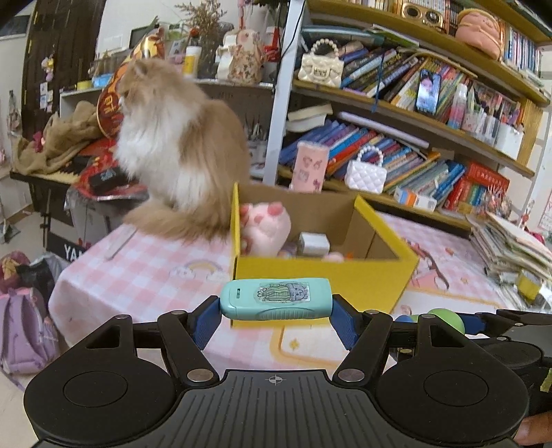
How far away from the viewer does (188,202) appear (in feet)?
1.514

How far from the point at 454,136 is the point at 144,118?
2.966 feet

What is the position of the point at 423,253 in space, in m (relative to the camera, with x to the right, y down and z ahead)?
(0.373, 0.040, 0.584)

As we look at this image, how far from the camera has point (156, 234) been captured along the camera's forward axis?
0.471 m

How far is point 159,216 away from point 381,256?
422 mm

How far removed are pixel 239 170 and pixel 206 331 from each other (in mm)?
443

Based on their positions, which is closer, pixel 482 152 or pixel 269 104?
pixel 482 152

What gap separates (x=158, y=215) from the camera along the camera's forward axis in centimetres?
48.1

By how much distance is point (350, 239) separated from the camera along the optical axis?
51.3cm

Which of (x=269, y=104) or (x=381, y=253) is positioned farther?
(x=269, y=104)

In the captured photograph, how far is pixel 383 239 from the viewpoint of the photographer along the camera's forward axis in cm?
39.2

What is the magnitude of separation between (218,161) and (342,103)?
0.515m

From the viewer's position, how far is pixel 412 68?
0.602m

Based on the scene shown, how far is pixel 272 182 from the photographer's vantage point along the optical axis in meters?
0.806

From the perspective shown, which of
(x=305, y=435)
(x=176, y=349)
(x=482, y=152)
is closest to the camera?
(x=305, y=435)

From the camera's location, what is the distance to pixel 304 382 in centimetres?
5.8

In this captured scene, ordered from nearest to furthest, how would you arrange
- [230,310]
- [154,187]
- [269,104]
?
[230,310]
[154,187]
[269,104]

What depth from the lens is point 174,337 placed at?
7.8 cm

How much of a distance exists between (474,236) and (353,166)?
0.499m

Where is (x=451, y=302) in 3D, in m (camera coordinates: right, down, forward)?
(0.357, 0.133, 0.430)

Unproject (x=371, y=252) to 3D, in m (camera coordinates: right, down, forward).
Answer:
(0.165, 0.026, 0.433)

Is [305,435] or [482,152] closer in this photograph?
[305,435]

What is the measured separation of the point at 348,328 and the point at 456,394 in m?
0.071
